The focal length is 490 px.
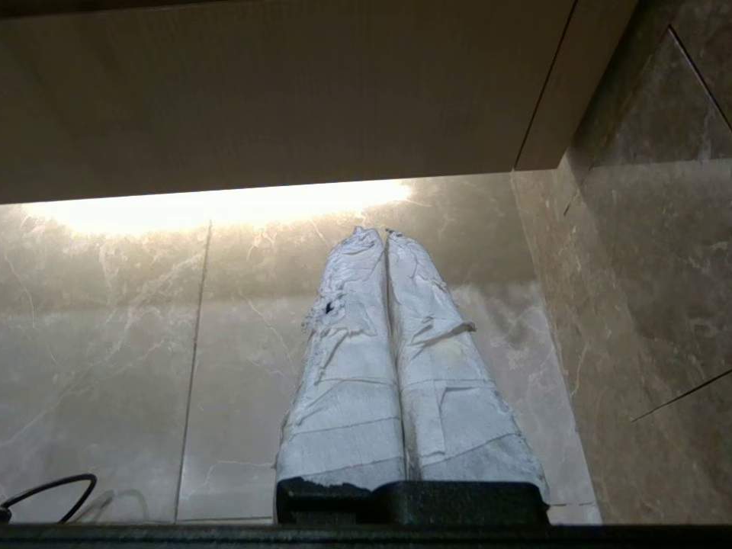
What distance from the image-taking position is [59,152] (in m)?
0.596

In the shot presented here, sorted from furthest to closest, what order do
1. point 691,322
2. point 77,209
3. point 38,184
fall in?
point 77,209 → point 38,184 → point 691,322

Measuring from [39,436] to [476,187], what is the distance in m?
0.857

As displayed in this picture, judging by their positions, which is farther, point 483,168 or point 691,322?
point 483,168

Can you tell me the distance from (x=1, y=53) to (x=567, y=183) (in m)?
0.703

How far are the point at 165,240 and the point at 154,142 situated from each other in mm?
326

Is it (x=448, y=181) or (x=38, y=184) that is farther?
(x=448, y=181)

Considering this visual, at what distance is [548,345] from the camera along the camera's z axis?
805 millimetres

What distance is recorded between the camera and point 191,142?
59.9 cm

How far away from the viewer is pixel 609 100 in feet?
1.917

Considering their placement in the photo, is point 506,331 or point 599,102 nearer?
point 599,102

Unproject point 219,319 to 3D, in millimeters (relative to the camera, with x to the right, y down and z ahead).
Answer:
(-246, 75, 815)

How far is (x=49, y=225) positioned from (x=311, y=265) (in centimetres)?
51.4

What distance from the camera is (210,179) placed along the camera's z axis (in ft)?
2.176

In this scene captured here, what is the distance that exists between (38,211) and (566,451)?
101.9cm

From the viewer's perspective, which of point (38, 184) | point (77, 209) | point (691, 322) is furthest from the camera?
point (77, 209)

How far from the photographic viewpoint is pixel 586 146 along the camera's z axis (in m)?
0.647

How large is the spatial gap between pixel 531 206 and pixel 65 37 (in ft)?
2.360

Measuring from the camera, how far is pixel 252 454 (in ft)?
2.336

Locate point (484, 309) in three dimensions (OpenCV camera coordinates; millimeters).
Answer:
(197, 60, 835)

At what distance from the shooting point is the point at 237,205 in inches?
36.49

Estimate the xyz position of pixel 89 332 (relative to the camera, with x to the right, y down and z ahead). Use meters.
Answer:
(-0.465, 0.097, 0.799)

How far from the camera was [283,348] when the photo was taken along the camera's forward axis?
792mm
